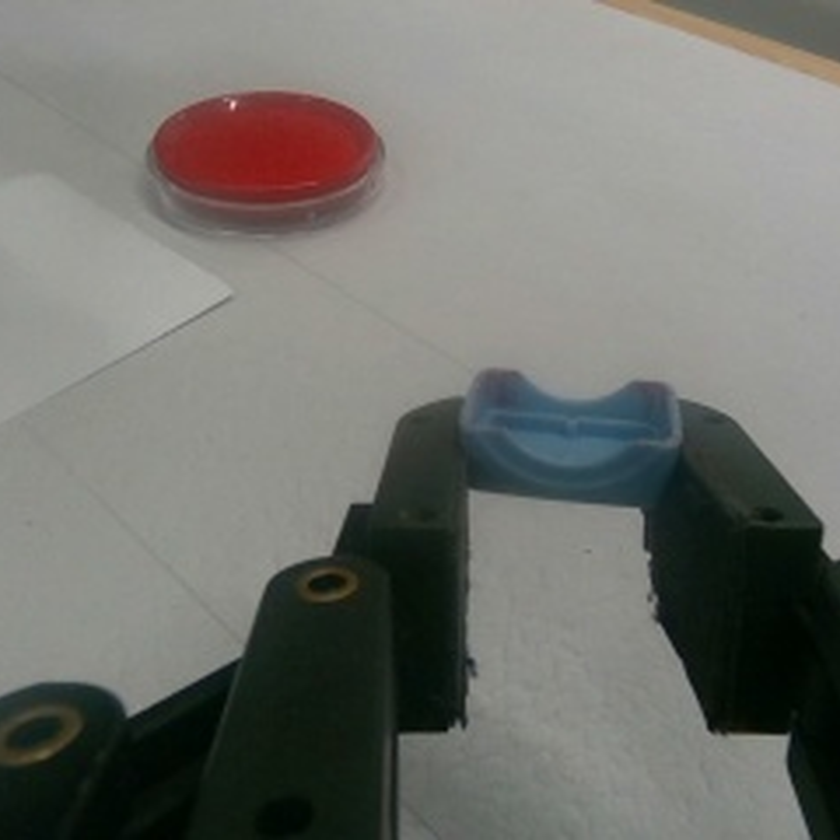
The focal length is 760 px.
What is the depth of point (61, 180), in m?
0.262
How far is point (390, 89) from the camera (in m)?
0.337
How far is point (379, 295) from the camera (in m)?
0.231
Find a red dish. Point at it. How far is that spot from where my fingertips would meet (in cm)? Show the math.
Where the fingertips would meet: pixel (552, 463), depth ≈ 11.2 cm
Red dish: pixel (264, 148), depth ≈ 26.1 cm
Forward = object depth - fingertip depth = 26.1 - 11.2 = 14.9 cm
Right of the fingertips ≈ -8.7 cm
Down from the fingertips ≈ -10.0 cm
Distance = sqrt(forward^2 + right^2 + down^2) = sqrt(14.9^2 + (-8.7)^2 + (-10.0)^2) = 19.9 cm
